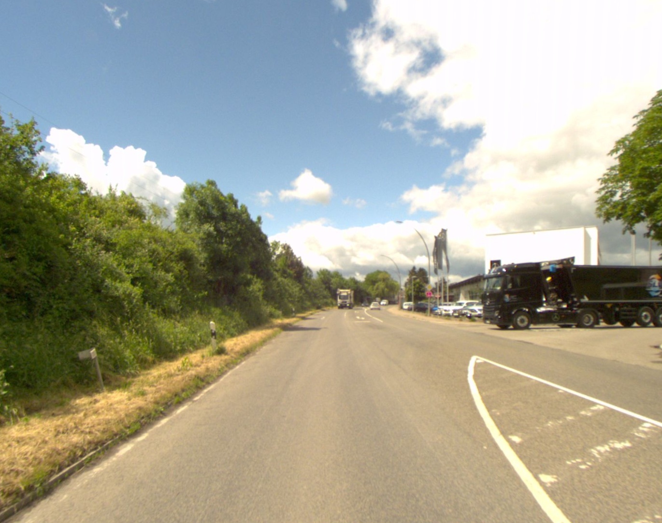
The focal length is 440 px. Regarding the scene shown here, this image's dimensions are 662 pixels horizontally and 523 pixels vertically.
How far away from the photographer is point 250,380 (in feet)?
30.9

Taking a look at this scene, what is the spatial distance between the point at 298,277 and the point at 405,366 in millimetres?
59688

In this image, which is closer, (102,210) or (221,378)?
(221,378)

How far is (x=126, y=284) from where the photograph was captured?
45.1ft

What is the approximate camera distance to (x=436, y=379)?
350 inches

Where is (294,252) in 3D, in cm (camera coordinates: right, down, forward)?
(-604, -113, 7092)

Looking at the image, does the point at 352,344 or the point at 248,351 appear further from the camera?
the point at 352,344

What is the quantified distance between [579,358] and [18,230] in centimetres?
1511

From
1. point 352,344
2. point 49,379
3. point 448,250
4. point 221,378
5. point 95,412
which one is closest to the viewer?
point 95,412

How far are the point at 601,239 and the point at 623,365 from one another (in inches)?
2517

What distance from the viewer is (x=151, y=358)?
11.1 m

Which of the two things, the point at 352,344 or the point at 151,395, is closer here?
the point at 151,395

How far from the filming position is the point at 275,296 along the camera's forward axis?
43832 mm

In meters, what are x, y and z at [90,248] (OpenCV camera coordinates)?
(-8.32, -0.38, 15.01)

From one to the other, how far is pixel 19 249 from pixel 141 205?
12482 mm

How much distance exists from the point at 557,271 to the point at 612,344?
28.5 ft

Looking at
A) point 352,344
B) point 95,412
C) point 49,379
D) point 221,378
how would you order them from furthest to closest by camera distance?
point 352,344 > point 221,378 > point 49,379 > point 95,412

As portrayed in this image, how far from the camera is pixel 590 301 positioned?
2475 centimetres

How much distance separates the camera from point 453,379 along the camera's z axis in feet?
29.3

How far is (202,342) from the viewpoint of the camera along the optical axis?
52.3ft

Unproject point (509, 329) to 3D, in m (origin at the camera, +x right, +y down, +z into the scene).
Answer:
(10.17, 4.00, 25.26)

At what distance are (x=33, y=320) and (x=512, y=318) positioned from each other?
2224cm

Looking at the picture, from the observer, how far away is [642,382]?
29.9ft
